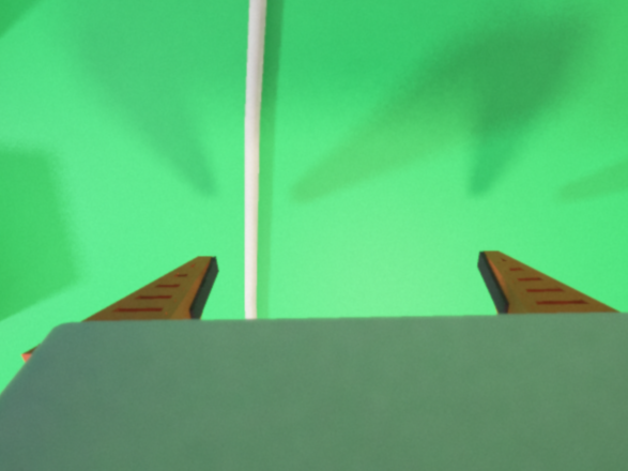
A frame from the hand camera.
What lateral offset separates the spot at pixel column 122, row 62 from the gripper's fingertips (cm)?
6.3 centimetres left, roughly.
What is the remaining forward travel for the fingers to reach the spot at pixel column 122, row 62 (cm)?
1.7 centimetres from the fingertips.
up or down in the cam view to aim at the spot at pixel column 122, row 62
It's up.
